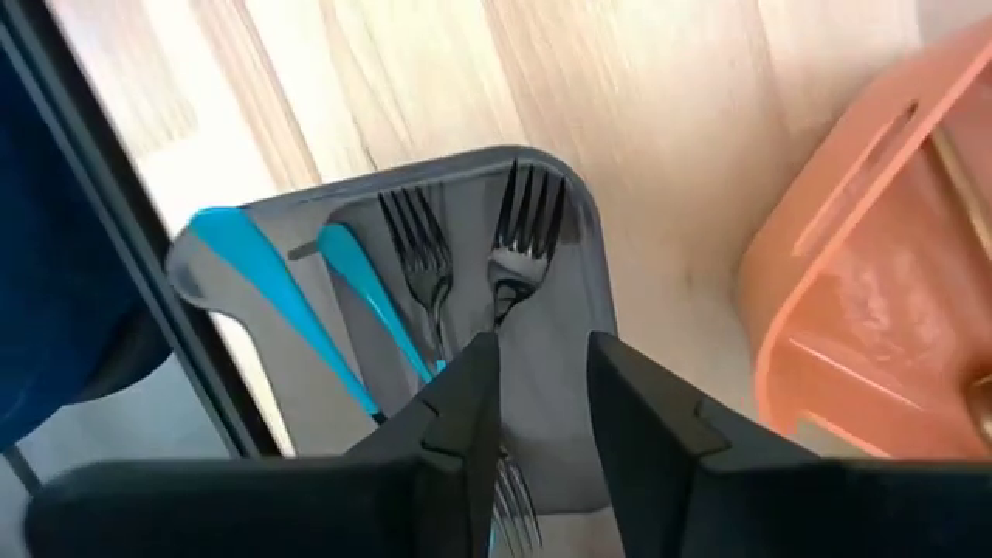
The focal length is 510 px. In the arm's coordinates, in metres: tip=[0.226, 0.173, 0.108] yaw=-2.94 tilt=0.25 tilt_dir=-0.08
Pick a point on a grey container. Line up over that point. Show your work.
Grey container: pixel (577, 265)
Going straight down, the gripper lands at: (583, 244)
Error right in the image ≈ -0.002 m
Error up in the image ≈ -0.009 m
Image right, in the arm's axes = (cos(yaw), sin(yaw)) = (cos(-2.94), sin(-2.94)) = (-0.980, -0.200)
Image up, in the arm's axes = (-sin(yaw), cos(yaw)) = (0.200, -0.980)
Move = error right × image right + error up × image up = -0.002 × (-0.980, -0.200) + (-0.009) × (0.200, -0.980) = (0.000, 0.009) m
Target = tip + move = (0.226, 0.173) + (0.000, 0.009) = (0.226, 0.182) m
Distance to move = √(0.000² + 0.009²) = 0.009 m
Lined up before moving (within 0.02 m)? 0.009 < 0.02, so yes
